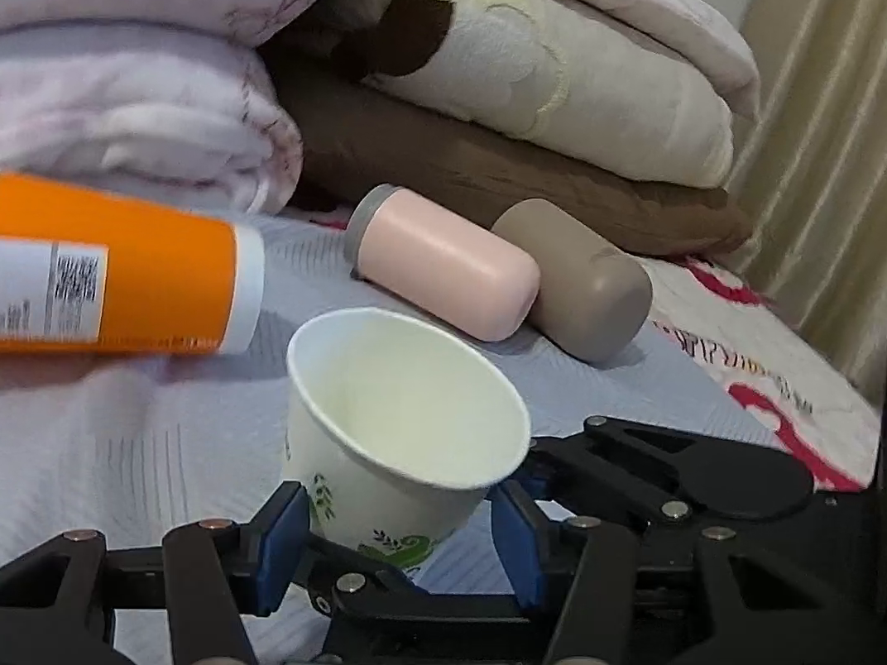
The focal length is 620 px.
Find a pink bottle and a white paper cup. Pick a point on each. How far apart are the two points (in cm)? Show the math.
Pink bottle: pixel (437, 260), depth: about 34.9 cm
White paper cup: pixel (405, 424), depth: about 18.5 cm
Offset across the image: about 7.7 cm
Depth offset = 34.9 - 18.5 = 16.4 cm
Straight-line distance = sqrt(offset across the image^2 + depth offset^2) = sqrt(7.7^2 + 16.4^2) = 18.1 cm
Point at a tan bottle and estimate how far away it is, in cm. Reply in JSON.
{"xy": [593, 301], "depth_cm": 35.1}
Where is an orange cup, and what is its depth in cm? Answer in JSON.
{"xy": [37, 264], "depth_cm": 19.1}
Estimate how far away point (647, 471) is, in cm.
17.1
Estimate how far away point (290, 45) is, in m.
0.532
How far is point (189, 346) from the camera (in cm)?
24.2
